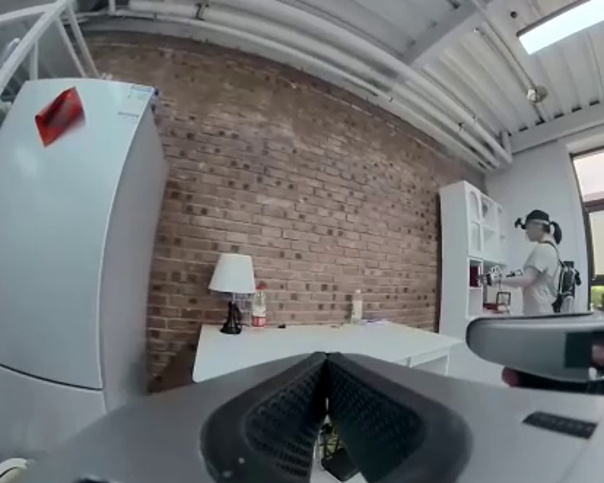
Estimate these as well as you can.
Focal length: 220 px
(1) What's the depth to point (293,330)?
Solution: About 1084 mm
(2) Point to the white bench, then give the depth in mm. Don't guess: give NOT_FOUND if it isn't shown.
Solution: (328,339), 965 mm
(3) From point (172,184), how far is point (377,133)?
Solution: About 1499 mm
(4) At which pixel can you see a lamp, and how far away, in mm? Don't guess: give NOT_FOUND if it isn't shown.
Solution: (232,277), 900 mm
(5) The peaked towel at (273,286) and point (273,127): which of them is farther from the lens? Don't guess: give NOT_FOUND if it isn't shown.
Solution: NOT_FOUND
